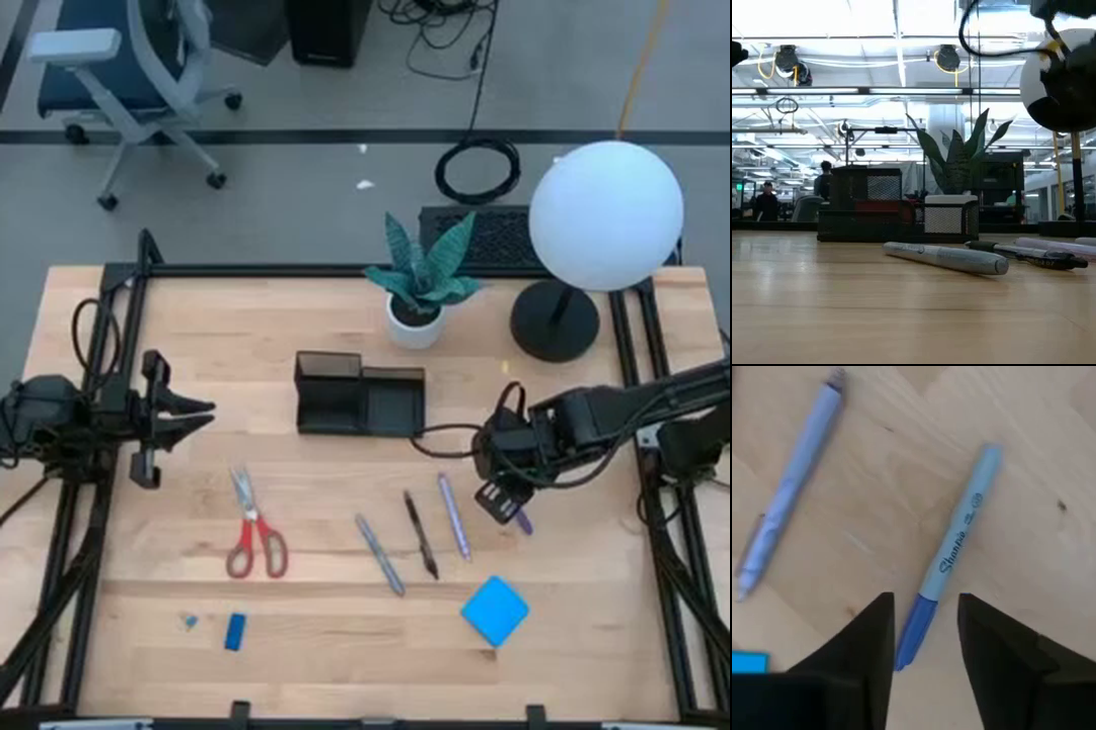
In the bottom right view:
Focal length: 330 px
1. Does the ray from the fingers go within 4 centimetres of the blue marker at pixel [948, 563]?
yes
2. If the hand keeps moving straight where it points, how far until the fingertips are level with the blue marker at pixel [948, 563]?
The approach depth from the fingertips to the blue marker at pixel [948, 563] is about 0.066 metres.
